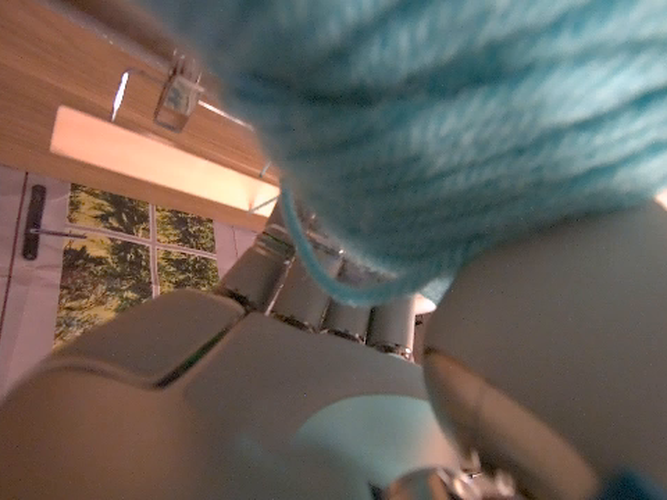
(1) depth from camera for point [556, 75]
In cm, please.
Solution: 4.9 centimetres
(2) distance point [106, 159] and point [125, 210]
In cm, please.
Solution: 9.2 centimetres
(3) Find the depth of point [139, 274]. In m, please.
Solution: 0.570 metres
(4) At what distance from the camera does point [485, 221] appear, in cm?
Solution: 6.1 centimetres
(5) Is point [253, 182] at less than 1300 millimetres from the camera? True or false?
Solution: true
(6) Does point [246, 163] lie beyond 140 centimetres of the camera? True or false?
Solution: false
